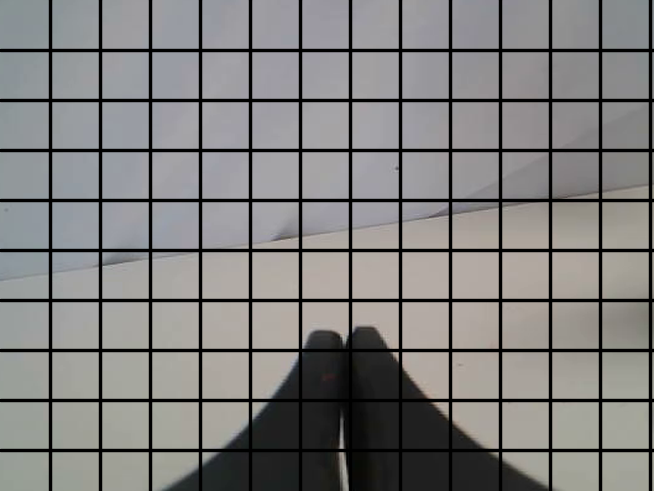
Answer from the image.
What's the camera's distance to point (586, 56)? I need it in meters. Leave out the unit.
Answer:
0.612
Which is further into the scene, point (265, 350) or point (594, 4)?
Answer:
point (594, 4)
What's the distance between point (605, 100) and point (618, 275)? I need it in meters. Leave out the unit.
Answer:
0.221
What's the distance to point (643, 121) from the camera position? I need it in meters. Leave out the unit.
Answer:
0.656
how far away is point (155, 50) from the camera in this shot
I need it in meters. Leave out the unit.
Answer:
0.569
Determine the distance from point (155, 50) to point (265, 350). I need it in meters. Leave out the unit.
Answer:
0.300
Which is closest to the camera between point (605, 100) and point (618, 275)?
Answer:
point (618, 275)
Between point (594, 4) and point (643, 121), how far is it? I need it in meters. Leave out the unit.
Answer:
0.147
